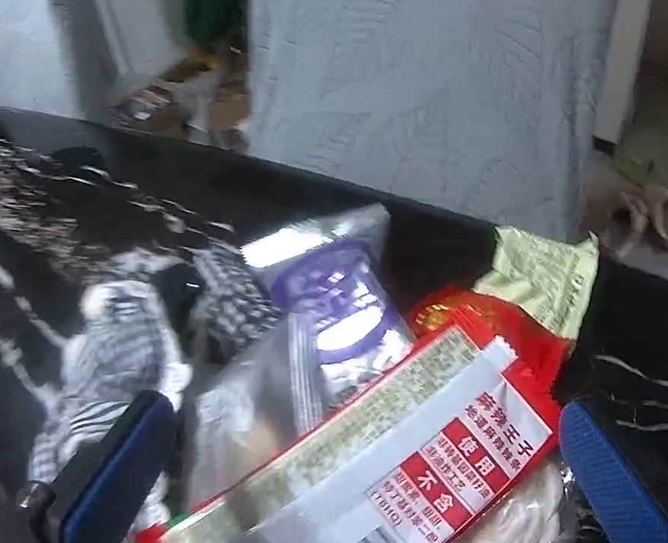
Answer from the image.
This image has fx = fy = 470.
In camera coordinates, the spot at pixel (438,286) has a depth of 23 centimeters.
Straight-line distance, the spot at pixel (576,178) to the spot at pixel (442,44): 19 centimeters.
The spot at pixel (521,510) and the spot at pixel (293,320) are 10 centimeters apart.
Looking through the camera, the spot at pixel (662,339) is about 18 centimeters away.
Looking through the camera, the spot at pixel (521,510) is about 13 centimeters away.
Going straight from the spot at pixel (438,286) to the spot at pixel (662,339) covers 12 centimeters.
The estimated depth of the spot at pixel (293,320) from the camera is 17 centimeters.
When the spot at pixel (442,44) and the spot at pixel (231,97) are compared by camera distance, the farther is the spot at pixel (231,97).
